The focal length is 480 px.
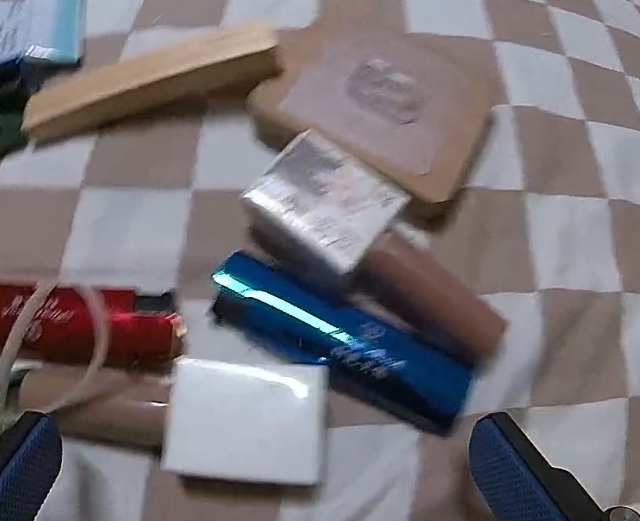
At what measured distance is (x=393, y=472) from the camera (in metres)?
0.126

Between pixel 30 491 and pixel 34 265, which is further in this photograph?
pixel 34 265

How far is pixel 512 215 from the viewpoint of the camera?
15.9cm

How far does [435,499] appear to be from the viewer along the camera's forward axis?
12.4 cm

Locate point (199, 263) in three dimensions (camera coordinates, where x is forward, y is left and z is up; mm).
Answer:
(147, 37, -1)

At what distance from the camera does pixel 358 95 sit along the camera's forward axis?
15.6cm

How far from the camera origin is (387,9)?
7.54 inches

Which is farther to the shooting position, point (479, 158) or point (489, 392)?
point (479, 158)

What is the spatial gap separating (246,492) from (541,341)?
0.333 ft

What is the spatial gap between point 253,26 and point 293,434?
131 mm

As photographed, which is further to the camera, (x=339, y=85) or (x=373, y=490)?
(x=339, y=85)

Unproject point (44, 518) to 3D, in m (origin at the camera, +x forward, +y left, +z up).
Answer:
(0.110, 0.079, -0.076)

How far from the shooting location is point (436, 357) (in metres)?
0.134

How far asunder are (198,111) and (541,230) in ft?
0.424

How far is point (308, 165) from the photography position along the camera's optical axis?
141 millimetres

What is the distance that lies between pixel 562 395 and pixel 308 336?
84mm

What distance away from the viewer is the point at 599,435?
5.22 inches

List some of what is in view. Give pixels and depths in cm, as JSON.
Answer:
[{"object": "white flat box", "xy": [243, 426], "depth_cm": 11.3}]
